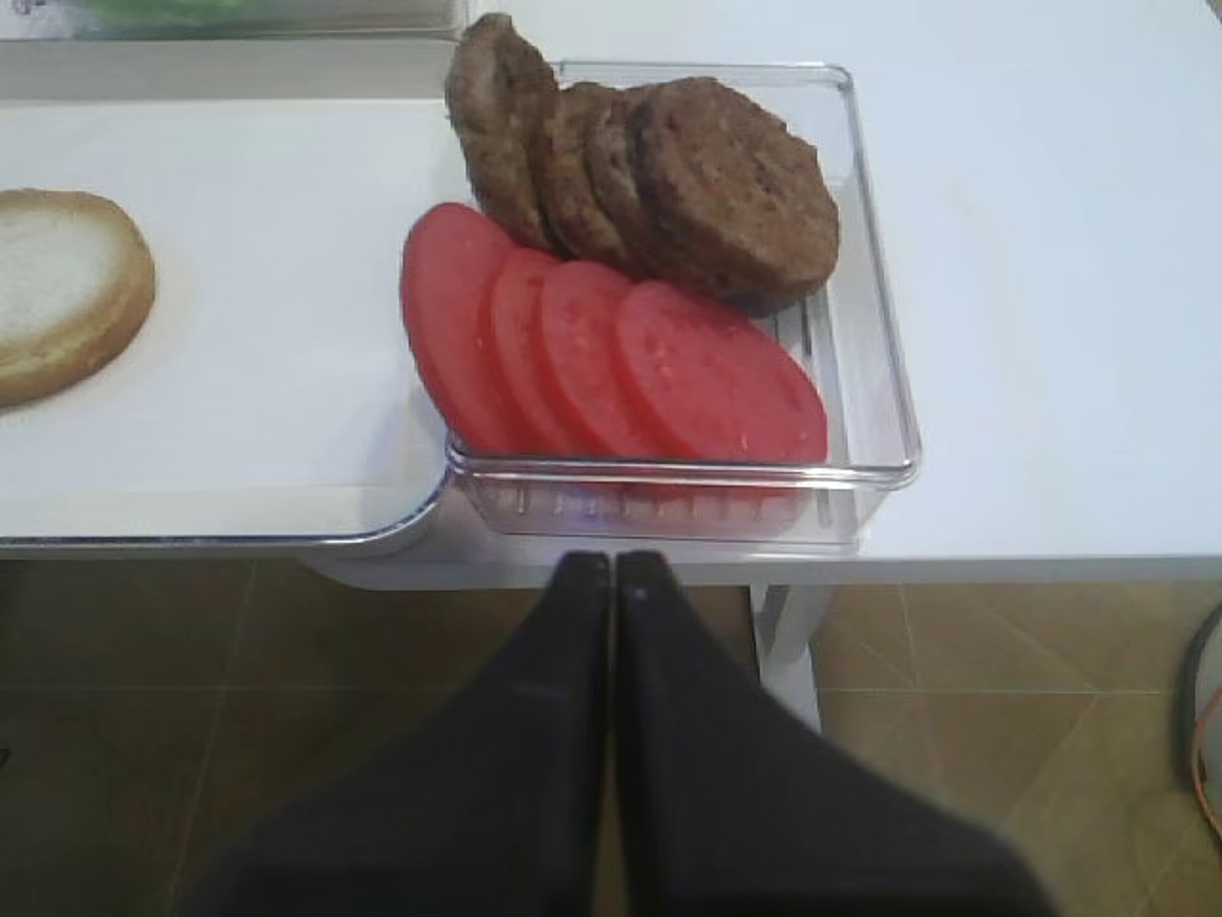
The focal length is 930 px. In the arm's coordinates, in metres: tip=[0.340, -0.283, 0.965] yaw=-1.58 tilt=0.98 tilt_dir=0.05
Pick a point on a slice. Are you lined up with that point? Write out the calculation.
Slice: at (79, 276)
Spot straight below the gripper: (655, 849)
Offset right in the image ≈ -0.201 m
Offset up in the image ≈ 0.187 m
Image right, in the arm's axes = (cos(yaw), sin(yaw)) = (cos(-1.58), sin(-1.58)) = (-0.009, -1.000)
Image up, in the arm's axes = (-sin(yaw), cos(yaw)) = (1.000, -0.009)
Move = offset right × image right + offset up × image up = -0.201 × (-0.009, -1.000) + 0.187 × (1.000, -0.009) = (0.189, 0.199) m
New position = tip + move = (0.340, -0.283) + (0.189, 0.199) = (0.529, -0.084) m
Length of the move = √(0.189² + 0.199²) = 0.274 m
Lined up (within 0.02 m)? 0.274 ≥ 0.02, so no
